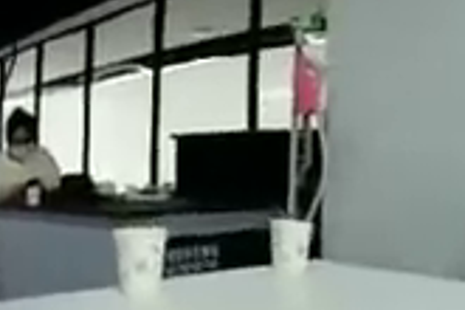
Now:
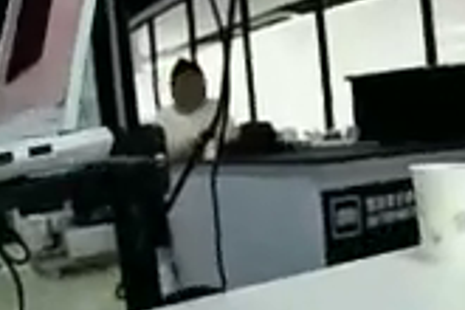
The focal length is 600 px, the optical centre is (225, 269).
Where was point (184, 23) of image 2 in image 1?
[33, 67]
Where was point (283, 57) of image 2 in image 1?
[116, 111]
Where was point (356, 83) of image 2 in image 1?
[180, 140]
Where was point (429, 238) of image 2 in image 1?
[123, 280]
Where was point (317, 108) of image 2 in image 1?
[143, 160]
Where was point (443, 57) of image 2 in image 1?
[263, 122]
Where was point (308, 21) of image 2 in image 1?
[146, 77]
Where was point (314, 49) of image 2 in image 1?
[147, 105]
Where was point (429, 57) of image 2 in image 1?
[250, 121]
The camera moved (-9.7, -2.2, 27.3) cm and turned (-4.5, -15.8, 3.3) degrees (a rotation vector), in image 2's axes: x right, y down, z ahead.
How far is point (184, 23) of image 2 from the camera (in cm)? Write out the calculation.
Same point in image 1: (33, 67)
Lens distortion: too large to triangulate
Depth by eye ≈ 518.5 cm
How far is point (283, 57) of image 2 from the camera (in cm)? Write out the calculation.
Same point in image 1: (116, 111)
Lens distortion: too large to triangulate
Depth by eye ≈ 454.3 cm
